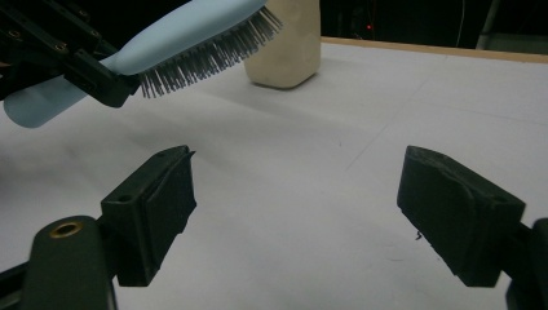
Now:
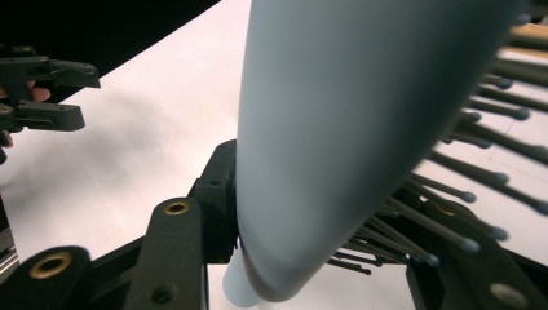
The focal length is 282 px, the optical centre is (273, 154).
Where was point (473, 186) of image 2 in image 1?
[399, 112]
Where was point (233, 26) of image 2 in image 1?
hidden
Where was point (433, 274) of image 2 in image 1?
on the gripper
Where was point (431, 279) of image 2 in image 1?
on the gripper
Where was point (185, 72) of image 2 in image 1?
hidden
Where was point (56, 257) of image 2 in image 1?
on the gripper
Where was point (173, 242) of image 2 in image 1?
on the gripper
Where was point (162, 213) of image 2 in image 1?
on the gripper
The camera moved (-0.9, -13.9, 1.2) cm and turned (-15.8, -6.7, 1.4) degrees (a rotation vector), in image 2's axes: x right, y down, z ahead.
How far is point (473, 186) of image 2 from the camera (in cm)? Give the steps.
Same point in image 1: (399, 112)
Lens distortion: small
Corrected for the turn = (399, 112) rotated by (15.8, 6.7, -1.4) degrees = (453, 17)
Shift in y = 17 - 186 = -169 px
Pixels from centre = 17 - 154 = -137 px
Depth = (focal length × move down - pixels from centre × move ahead) / shift = (282 × (-13.9) - (-137) × 1.2) / (-169) = (-3919.8 - (-164.4)) / (-169) = -3755.4 / (-169) = 22.2 cm
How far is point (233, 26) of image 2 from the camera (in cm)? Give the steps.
Same point in image 1: hidden, so can't triangulate
Depth ≈ 48.0 cm
